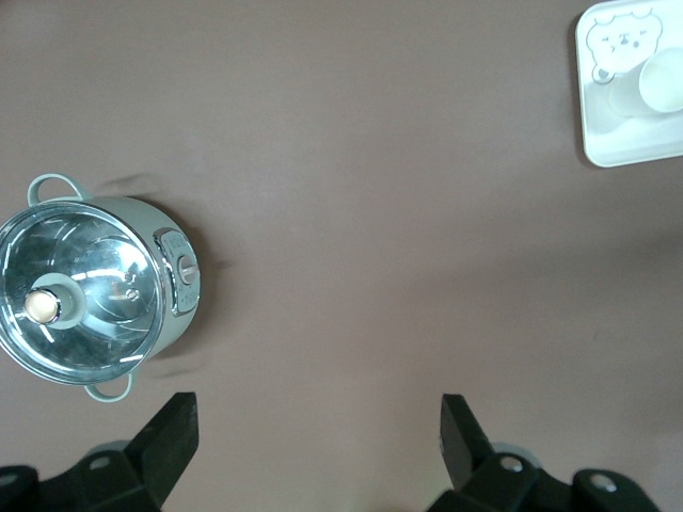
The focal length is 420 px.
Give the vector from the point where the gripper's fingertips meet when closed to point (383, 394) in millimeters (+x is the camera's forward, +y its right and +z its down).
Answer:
(502, 73, 153)

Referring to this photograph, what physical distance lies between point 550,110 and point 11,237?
0.742 meters

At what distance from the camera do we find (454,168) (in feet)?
2.008

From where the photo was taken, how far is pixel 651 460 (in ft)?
2.177

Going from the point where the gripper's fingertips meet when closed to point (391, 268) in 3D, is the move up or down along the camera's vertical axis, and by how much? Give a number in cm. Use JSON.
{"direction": "up", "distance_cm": 5.1}

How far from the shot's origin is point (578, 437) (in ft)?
2.176

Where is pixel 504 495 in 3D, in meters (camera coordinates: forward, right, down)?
(0.094, 0.037, 0.054)

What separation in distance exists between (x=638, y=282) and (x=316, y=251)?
0.494 m

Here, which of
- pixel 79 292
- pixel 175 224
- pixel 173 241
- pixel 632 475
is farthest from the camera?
pixel 632 475

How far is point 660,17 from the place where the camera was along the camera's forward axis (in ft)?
1.877

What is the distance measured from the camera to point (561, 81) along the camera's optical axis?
589 millimetres

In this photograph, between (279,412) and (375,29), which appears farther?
(279,412)

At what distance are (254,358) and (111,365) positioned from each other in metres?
0.204

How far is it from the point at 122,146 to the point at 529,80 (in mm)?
613

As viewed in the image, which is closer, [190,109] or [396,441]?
[190,109]

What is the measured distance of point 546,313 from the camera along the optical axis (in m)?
0.637

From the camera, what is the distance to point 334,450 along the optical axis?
0.685 m

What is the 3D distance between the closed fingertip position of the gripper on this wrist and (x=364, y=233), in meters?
0.480

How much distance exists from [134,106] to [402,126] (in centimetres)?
40.2

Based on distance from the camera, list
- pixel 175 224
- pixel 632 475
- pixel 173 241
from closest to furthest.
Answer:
pixel 173 241 < pixel 175 224 < pixel 632 475

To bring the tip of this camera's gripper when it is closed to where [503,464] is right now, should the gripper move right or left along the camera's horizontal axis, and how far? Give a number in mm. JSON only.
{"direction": "right", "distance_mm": 51}

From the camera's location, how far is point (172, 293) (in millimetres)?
537

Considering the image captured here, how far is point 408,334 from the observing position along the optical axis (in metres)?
0.651

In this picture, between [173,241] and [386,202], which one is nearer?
[173,241]

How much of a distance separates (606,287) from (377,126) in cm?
42.6

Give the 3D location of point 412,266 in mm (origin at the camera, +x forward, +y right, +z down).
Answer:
(635, 103, 8)

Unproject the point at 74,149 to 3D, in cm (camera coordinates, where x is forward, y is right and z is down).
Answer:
(62.9, -41.5, -17.0)
